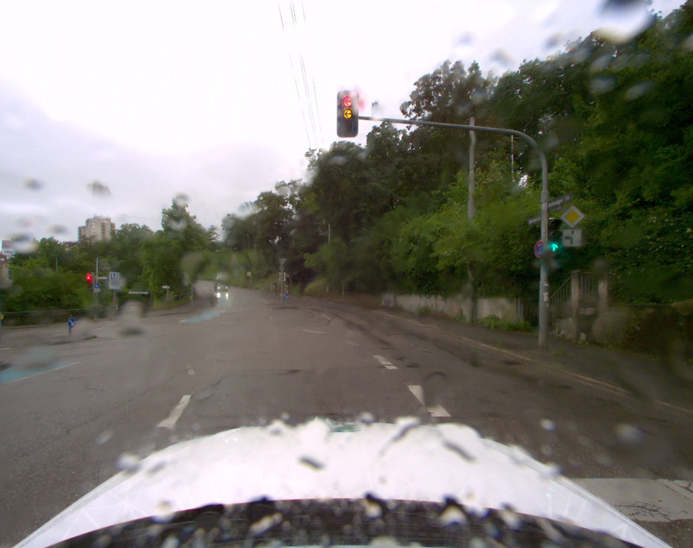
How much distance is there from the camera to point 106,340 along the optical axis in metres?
12.2

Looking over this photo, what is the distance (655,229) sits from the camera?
302 inches

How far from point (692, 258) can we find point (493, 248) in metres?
5.30

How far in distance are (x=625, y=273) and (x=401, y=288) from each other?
683 inches

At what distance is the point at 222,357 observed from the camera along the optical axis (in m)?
8.13

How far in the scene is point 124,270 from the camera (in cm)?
7056

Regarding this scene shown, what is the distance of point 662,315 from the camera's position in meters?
7.48

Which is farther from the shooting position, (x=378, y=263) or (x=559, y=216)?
(x=378, y=263)

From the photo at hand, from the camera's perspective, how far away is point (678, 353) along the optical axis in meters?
7.06

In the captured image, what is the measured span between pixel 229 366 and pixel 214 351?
92.3 inches

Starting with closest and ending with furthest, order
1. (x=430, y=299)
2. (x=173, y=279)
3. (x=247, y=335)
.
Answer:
(x=247, y=335), (x=430, y=299), (x=173, y=279)

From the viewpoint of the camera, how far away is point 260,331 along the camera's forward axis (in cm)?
1351

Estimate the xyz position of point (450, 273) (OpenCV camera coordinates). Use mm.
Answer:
(5445, 14, 18123)

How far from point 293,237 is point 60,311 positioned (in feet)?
110

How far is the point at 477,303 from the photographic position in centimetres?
1544

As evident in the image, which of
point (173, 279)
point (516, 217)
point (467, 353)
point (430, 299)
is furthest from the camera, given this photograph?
point (173, 279)

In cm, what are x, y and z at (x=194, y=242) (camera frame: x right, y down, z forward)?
(-1706, -346, 3645)

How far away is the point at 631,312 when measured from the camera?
817 centimetres

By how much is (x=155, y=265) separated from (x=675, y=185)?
128ft

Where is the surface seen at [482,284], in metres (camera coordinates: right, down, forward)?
(5.80, 0.46, 14.65)

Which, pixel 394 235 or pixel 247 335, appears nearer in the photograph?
pixel 247 335

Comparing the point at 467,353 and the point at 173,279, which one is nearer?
the point at 467,353

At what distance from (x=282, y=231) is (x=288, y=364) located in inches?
1838
